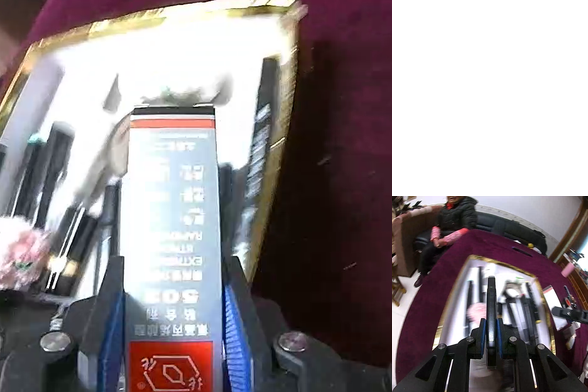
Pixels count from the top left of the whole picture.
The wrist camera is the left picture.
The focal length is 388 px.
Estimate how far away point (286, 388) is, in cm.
6.6
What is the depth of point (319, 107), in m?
0.201
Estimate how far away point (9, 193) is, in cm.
29.7
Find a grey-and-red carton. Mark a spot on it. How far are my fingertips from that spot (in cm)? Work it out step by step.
Where the fingertips would meet: at (173, 279), depth: about 12.9 cm
Grey-and-red carton: at (171, 225), depth: about 10.8 cm
Forward = object depth - fingertip depth = 10.8 - 12.9 = -2.1 cm
Right of the fingertips: about -0.1 cm
Down from the fingertips: about -2.2 cm
Distance = sqrt(forward^2 + right^2 + down^2) = sqrt((-2.1)^2 + (-0.1)^2 + (-2.2)^2) = 3.0 cm
